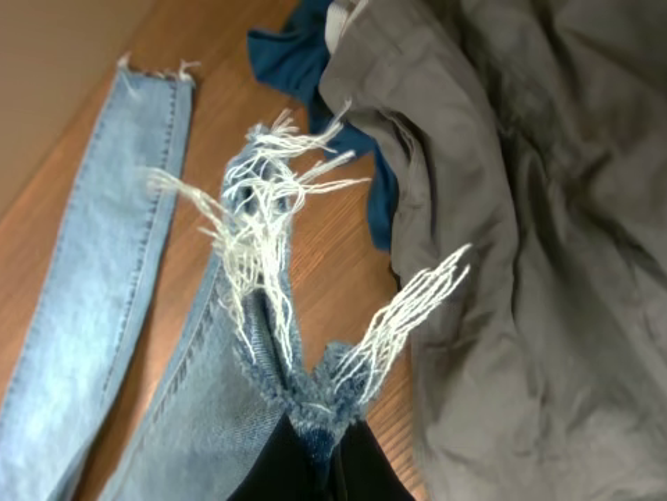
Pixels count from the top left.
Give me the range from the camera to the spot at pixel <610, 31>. About 38.8 cm.
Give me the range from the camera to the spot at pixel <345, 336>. About 47.3 cm.
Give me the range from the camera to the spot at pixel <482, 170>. About 37.1 cm.
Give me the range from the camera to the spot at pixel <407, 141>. About 40.6 cm.
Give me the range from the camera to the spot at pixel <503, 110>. About 41.3 cm.
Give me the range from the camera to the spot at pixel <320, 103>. About 47.5 cm.
